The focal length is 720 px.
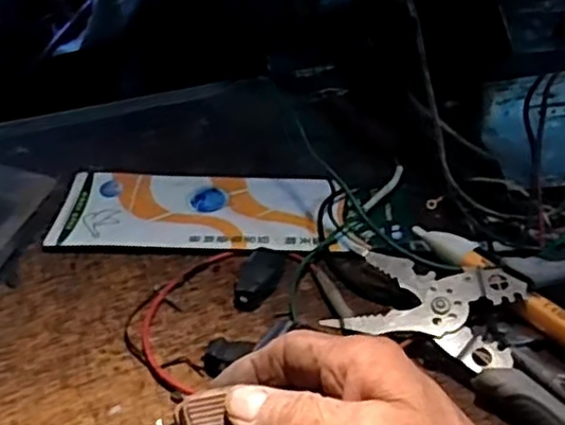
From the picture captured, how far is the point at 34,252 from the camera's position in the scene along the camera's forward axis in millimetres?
489

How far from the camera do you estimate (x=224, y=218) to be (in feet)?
1.664

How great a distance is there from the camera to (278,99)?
25.75 inches

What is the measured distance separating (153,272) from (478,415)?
0.719ft

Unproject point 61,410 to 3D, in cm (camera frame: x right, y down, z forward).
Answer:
(-11.8, 10.6, 39.0)

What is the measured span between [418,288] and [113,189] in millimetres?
246

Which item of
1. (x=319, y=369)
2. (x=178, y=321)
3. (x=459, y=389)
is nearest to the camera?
(x=319, y=369)

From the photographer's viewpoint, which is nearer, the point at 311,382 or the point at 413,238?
the point at 311,382

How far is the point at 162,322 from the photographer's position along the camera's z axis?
43.7 centimetres

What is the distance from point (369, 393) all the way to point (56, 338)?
226 mm

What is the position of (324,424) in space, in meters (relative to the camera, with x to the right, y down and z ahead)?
(0.015, 0.077, 0.263)

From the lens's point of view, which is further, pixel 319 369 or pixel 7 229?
pixel 7 229

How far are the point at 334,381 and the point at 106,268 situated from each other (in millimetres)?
232

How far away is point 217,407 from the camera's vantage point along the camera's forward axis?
0.293 m

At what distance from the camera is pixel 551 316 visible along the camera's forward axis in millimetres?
404

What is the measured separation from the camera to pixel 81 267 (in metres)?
0.478

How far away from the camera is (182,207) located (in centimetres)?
52.3

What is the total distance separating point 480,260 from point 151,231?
220 millimetres

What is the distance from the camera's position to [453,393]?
0.395m

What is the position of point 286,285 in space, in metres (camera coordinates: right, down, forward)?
(0.002, 0.046, 0.460)

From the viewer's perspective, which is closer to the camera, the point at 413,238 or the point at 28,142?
the point at 413,238

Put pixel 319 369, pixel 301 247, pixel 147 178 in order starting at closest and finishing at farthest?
1. pixel 319 369
2. pixel 301 247
3. pixel 147 178

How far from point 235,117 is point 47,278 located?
8.99 inches
